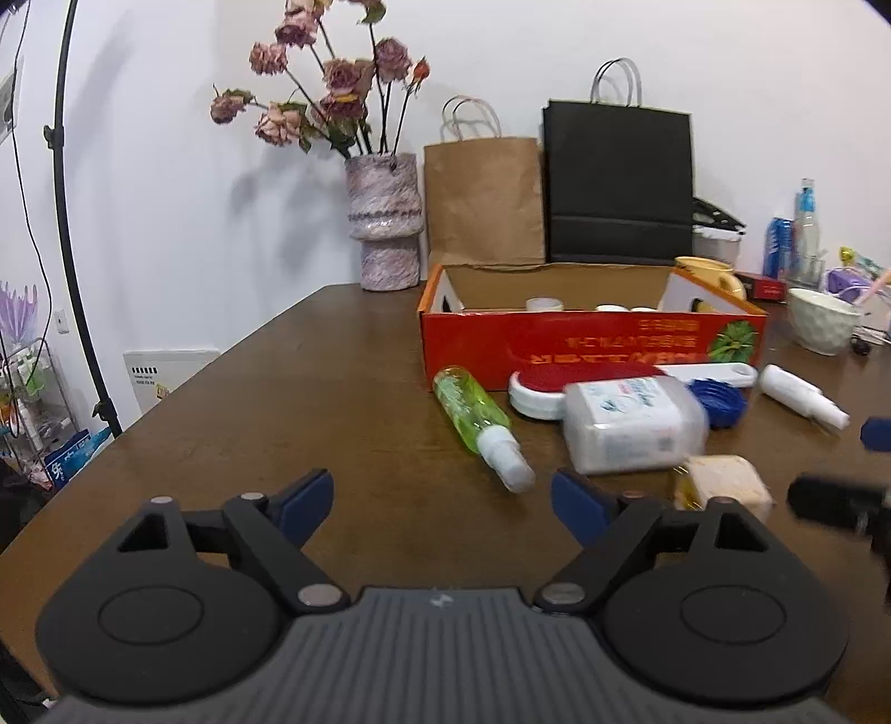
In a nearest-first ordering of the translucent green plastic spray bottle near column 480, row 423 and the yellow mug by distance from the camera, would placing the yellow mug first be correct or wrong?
wrong

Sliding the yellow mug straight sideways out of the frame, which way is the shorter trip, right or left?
right

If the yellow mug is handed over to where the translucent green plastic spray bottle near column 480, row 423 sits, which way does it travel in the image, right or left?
left

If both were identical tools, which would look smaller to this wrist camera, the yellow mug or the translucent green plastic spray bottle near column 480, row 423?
the yellow mug

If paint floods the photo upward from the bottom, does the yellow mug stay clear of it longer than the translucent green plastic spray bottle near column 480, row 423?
yes

